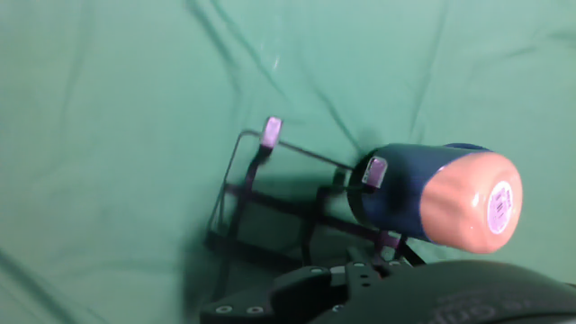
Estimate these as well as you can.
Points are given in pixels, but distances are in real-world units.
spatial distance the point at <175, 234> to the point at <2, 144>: 188mm
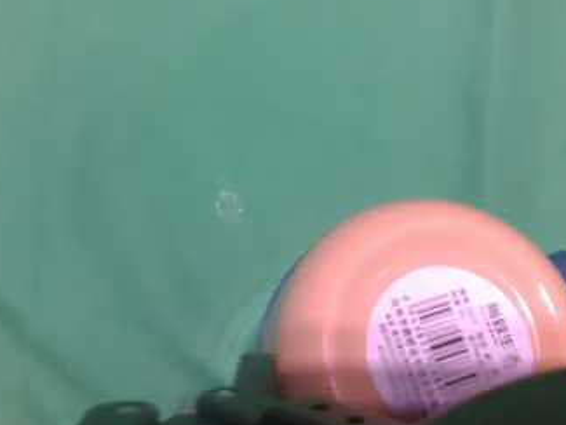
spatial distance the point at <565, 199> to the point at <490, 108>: 46mm
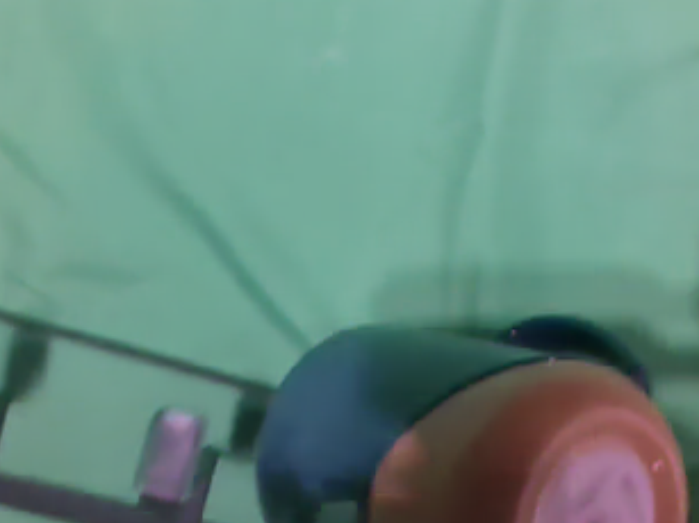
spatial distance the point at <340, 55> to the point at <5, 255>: 140mm
